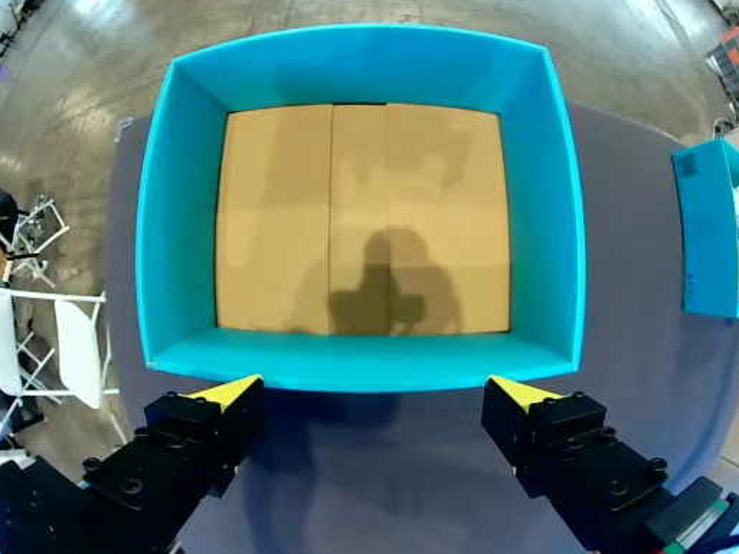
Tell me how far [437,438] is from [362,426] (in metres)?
0.098

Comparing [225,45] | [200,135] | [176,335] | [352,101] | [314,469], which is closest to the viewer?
[225,45]

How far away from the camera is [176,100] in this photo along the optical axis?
0.718 feet

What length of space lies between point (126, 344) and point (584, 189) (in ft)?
2.338

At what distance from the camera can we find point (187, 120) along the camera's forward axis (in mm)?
247

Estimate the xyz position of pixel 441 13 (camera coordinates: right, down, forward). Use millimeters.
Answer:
(335, -1249, 1011)

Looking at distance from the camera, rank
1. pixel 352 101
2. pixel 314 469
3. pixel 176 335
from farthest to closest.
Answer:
pixel 314 469, pixel 352 101, pixel 176 335

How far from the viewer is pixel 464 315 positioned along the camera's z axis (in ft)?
1.108

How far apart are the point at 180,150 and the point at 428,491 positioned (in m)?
0.525

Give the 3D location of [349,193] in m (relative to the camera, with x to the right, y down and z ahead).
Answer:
(-0.023, -0.094, 0.335)

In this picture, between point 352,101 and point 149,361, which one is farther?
point 352,101

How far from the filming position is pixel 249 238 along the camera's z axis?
33.8 cm

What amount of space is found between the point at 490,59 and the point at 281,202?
0.276m

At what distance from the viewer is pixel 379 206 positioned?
0.335 meters

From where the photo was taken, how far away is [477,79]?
0.856 feet

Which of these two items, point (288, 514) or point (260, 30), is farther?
point (260, 30)

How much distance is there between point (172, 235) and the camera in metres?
0.250

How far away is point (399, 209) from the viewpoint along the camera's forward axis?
1.098ft

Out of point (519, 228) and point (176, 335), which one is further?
point (519, 228)

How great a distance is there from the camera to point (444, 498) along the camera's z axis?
352 millimetres

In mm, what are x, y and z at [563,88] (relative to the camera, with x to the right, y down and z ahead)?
(918, -886, 1015)

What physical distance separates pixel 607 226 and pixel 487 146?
216 mm

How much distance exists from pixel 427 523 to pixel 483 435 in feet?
0.607
